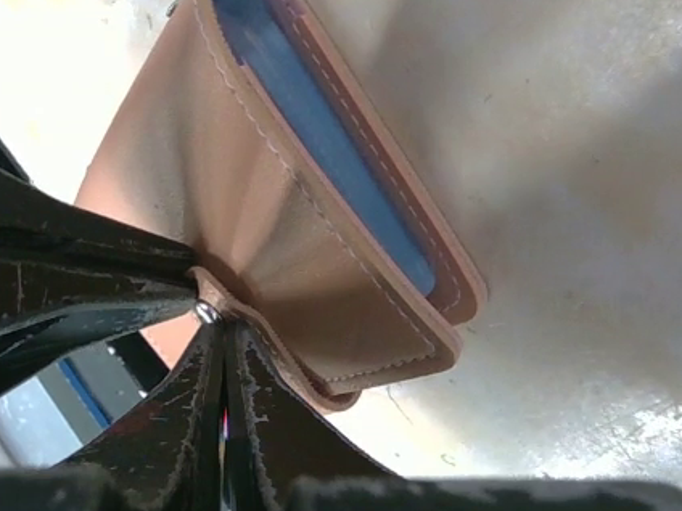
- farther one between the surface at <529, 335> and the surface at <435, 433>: the surface at <435, 433>
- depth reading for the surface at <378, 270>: 11.1 centimetres
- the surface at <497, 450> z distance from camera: 13.5 centimetres
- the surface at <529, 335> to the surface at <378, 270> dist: 2.7 centimetres
